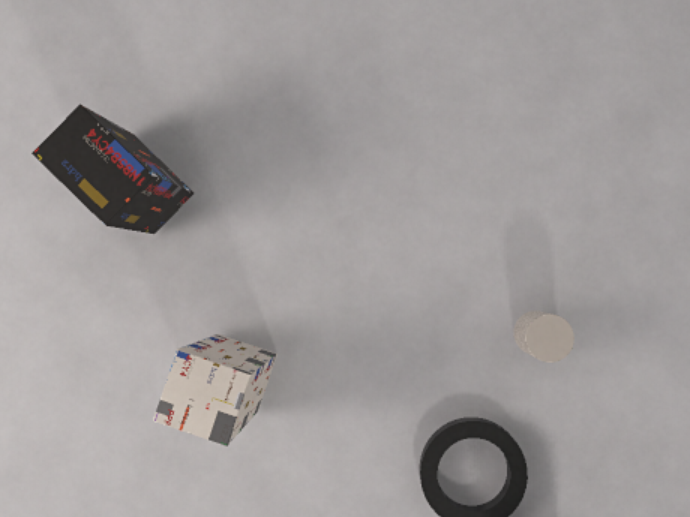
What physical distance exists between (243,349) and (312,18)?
366mm

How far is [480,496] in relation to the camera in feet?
3.093

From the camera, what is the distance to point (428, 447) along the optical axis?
0.922m

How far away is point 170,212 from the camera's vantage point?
0.939 meters

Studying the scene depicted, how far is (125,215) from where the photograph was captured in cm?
81.3

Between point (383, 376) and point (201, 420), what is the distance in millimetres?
248

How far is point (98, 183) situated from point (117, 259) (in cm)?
18.7

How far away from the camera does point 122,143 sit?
80.3cm

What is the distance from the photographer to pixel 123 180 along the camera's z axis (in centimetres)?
78.9

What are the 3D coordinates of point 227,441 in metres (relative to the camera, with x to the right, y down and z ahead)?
(-0.101, 0.156, 0.762)

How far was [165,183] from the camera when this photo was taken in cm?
83.9

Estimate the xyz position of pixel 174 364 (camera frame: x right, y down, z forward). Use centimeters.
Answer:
(-14.6, 9.1, 76.5)

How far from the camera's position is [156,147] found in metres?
0.963
